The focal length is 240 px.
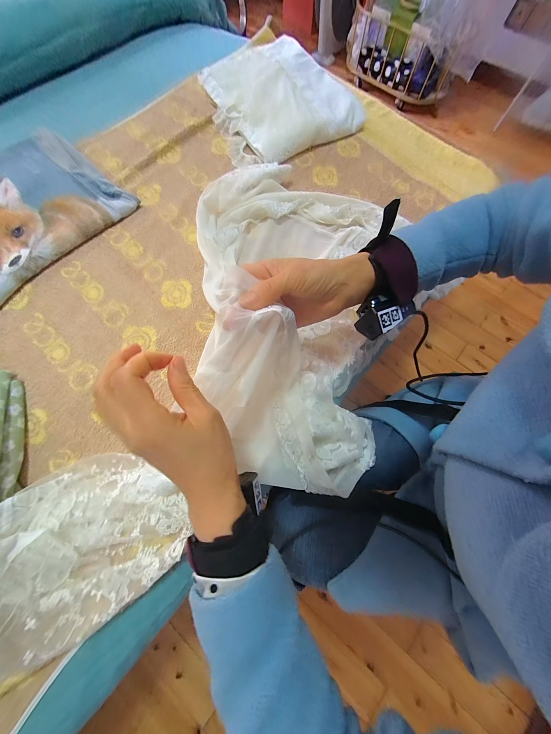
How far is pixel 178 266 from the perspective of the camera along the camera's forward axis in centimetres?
39.3

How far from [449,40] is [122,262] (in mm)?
1655

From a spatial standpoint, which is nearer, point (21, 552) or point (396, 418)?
point (21, 552)

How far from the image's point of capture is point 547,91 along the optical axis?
1.07 metres

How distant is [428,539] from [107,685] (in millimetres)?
435

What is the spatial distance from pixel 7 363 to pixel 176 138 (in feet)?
1.62

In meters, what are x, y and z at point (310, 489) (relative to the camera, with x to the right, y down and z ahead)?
(0.051, 0.179, 0.349)

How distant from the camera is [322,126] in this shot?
466 millimetres

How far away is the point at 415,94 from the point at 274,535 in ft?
6.39

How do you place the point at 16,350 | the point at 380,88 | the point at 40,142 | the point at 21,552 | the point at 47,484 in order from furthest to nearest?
the point at 380,88 → the point at 40,142 → the point at 16,350 → the point at 47,484 → the point at 21,552

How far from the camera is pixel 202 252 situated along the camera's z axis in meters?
0.37

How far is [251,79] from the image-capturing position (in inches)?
18.54

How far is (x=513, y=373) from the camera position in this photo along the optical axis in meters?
0.18

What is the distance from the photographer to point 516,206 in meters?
0.23

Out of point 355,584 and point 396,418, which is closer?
point 355,584

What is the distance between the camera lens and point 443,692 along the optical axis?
0.61 m

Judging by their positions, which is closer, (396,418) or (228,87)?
(396,418)

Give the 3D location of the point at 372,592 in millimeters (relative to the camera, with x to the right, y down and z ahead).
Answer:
(123, 287, 304)

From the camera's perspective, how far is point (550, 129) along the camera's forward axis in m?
1.14

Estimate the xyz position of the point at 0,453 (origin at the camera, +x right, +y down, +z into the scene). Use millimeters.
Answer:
(-340, 107, 295)

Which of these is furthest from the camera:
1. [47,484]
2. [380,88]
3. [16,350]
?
[380,88]

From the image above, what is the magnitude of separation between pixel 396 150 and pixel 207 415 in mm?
643

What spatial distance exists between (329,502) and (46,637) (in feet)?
1.18
